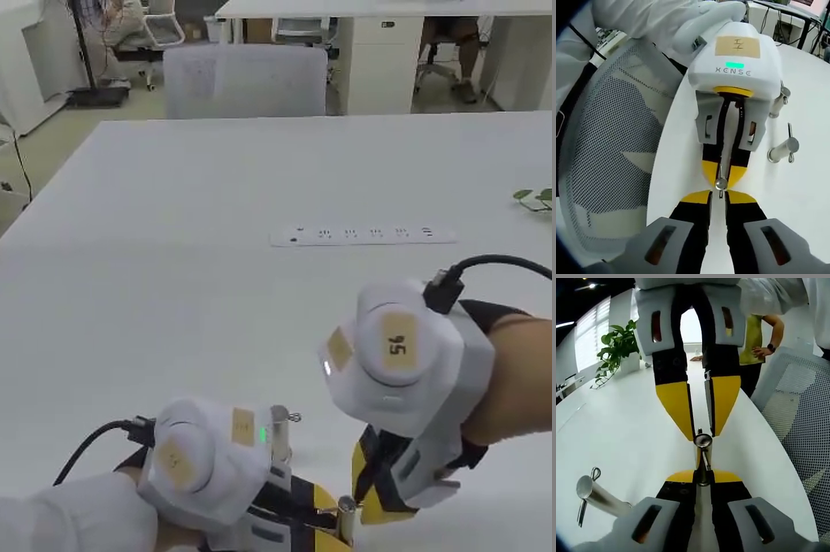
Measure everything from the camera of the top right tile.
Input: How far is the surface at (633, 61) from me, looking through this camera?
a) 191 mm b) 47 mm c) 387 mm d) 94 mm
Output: a)
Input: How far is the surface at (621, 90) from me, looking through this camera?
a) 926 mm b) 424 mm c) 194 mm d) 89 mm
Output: c)
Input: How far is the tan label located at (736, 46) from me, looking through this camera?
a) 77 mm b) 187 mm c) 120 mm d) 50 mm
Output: d)
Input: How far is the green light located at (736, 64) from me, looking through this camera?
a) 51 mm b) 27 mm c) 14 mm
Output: a)
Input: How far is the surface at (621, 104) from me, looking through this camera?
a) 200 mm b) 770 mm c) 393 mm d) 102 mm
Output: a)
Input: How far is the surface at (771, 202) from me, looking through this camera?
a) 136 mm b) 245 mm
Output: a)
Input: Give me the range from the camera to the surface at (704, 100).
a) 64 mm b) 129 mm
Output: b)
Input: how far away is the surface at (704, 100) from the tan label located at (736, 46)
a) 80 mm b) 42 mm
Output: a)
